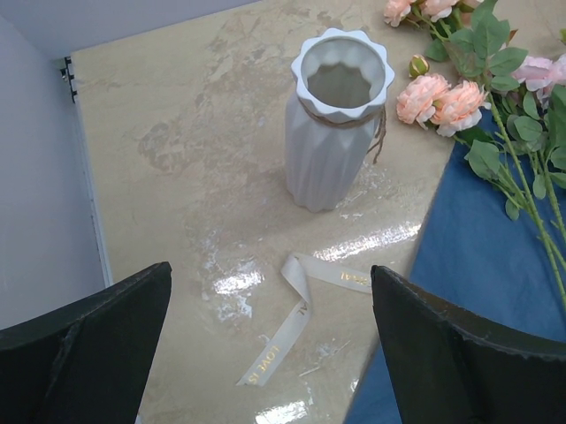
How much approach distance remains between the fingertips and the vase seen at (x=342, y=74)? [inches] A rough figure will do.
7
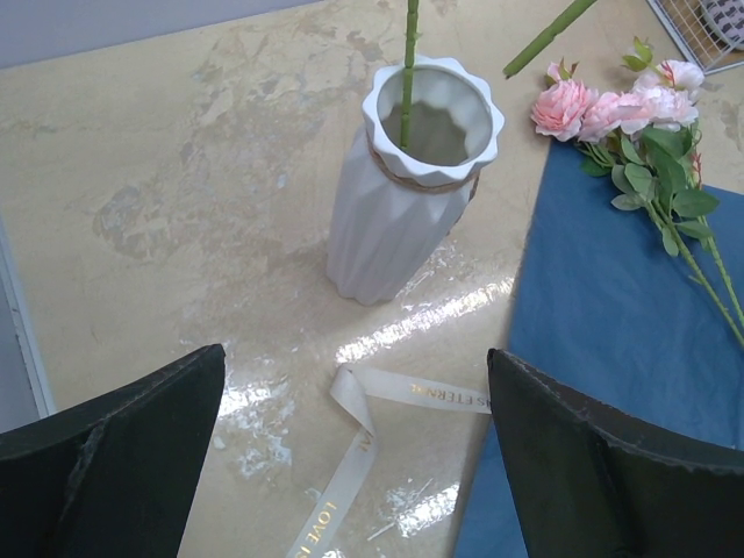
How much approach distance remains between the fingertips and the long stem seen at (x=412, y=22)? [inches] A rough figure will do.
5
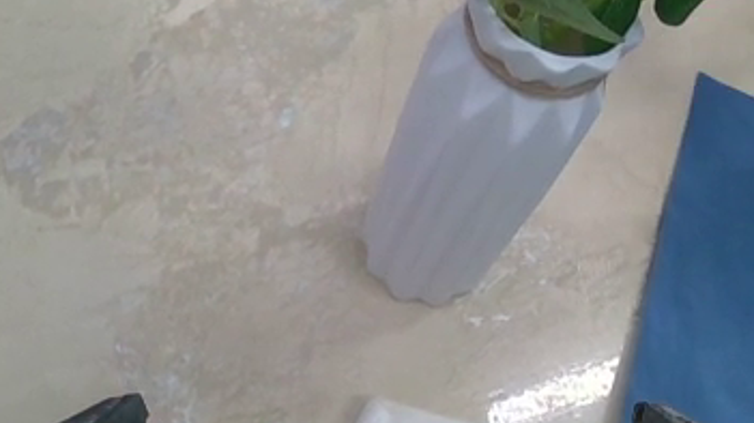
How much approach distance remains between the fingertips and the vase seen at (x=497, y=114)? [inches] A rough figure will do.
7
